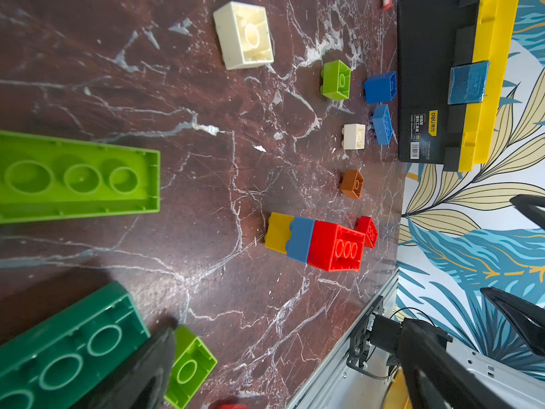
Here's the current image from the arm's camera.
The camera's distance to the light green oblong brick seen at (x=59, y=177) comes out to 10.5 centimetres.
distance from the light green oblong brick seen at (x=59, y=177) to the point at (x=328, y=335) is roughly 38.2 centimetres
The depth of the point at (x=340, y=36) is 28.8 centimetres.
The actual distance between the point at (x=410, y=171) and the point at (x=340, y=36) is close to 56.0 centimetres.
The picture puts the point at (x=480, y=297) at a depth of 61.2 centimetres.
